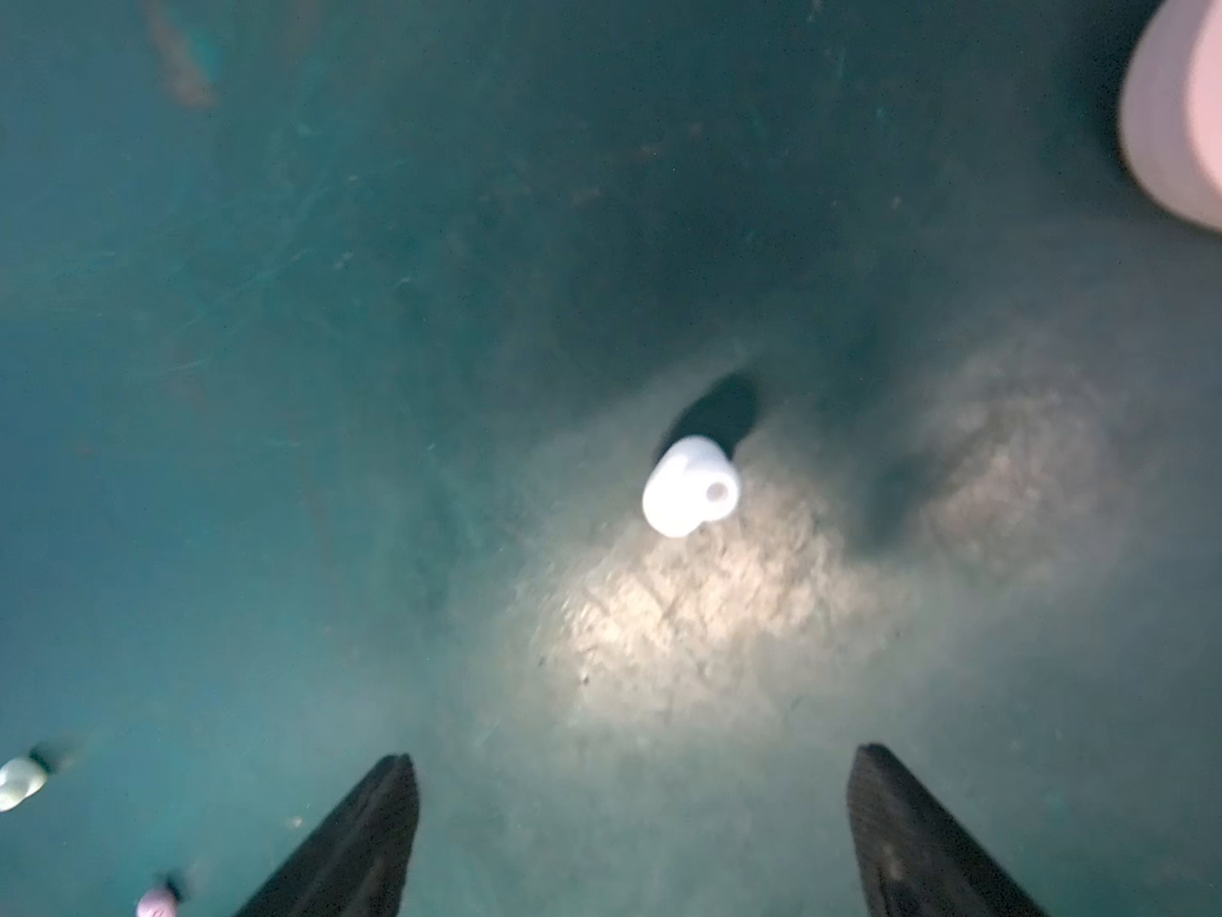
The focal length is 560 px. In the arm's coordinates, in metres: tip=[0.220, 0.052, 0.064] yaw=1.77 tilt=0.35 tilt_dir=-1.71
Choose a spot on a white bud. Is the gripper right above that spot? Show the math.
White bud: pixel (689, 485)
Going straight down, the gripper lands at: (679, 594)
Error right in the image: about 0.004 m
Error up in the image: about 0.036 m
Image right, in the arm's axes = (cos(yaw), sin(yaw)) = (cos(1.77), sin(1.77)) = (-0.198, 0.980)
Image up, in the arm's axes = (-sin(yaw), cos(yaw)) = (-0.980, -0.198)
Move = error right * image right + error up * image up = 0.004 * (-0.198, 0.980) + 0.036 * (-0.980, -0.198) = (-0.036, -0.003) m
New position = tip + move = (0.220, 0.052) + (-0.036, -0.003) = (0.184, 0.049) m
Distance to move = sqrt((-0.036)^2 + (-0.003)^2) = 0.036 m
Lined up (within 0.02 m)? 0.036 >= 0.02, so no
